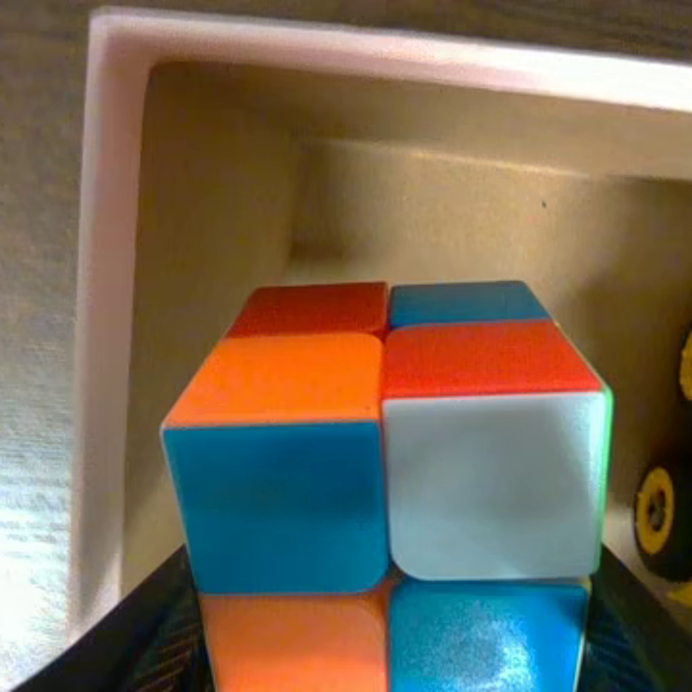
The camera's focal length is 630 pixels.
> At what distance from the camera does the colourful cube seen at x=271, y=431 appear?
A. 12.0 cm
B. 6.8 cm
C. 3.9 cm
B.
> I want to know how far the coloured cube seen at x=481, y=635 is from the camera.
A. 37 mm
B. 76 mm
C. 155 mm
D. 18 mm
B.
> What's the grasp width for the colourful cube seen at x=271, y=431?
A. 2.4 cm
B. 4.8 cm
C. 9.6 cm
A.
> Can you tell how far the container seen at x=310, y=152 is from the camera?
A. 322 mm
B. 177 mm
B.
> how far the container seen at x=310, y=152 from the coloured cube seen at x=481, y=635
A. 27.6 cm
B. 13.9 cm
B.
